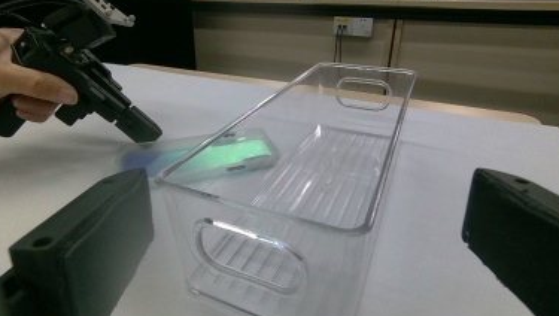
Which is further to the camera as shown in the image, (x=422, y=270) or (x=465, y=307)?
(x=422, y=270)

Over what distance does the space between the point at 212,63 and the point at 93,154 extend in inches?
60.06

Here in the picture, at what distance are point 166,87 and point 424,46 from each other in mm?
1204

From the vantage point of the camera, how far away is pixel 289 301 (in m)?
0.16

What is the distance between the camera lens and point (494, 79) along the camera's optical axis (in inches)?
51.92

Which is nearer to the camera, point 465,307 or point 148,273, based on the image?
point 465,307

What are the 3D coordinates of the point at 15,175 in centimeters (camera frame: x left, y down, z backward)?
(24.0, 1.6, -28.9)

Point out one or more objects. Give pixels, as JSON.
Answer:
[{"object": "clear plastic bin", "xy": [394, 151]}]

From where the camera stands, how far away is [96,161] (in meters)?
0.31

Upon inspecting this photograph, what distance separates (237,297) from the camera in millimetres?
176

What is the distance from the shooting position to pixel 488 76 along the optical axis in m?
1.32

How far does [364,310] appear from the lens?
0.564ft

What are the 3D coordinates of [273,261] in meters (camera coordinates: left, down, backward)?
(0.004, 0.064, -0.200)

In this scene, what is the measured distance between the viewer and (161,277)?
19.1 centimetres

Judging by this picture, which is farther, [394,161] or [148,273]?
[394,161]

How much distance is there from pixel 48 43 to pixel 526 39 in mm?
1506

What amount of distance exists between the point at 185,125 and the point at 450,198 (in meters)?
0.28

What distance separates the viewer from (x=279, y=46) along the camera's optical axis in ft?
5.14
